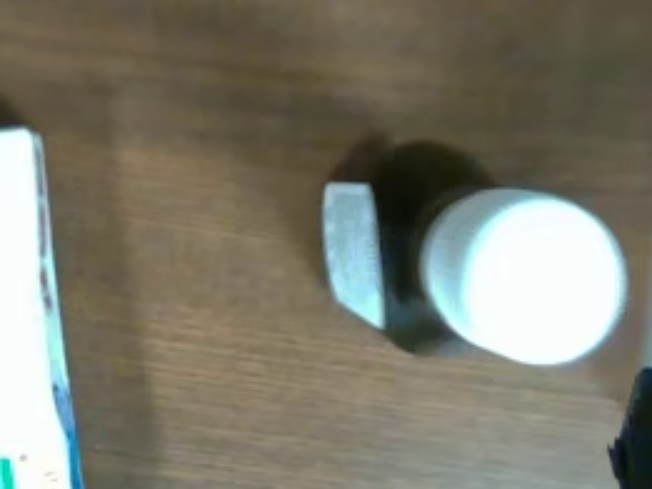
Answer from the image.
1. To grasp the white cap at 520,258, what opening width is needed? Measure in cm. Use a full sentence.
Side to side, the width of the white cap at 520,258 is about 4 centimeters.
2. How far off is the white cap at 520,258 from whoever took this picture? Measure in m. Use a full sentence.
From the lens, the white cap at 520,258 is about 0.14 meters away.
